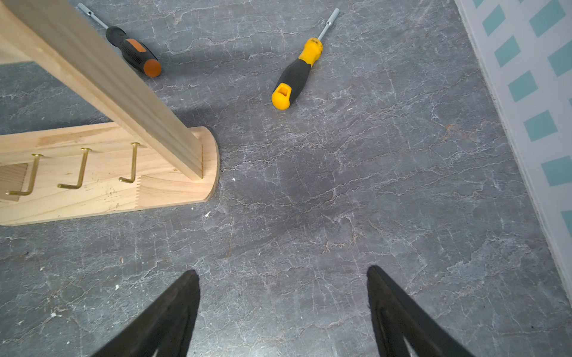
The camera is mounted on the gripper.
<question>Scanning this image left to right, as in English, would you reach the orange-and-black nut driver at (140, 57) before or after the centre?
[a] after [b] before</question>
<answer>b</answer>
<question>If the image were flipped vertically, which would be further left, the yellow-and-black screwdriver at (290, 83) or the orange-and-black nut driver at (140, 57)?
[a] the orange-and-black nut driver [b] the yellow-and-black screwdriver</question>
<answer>a</answer>
